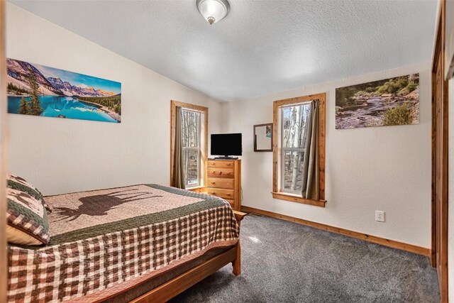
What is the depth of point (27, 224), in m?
1.086
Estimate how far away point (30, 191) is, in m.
1.611
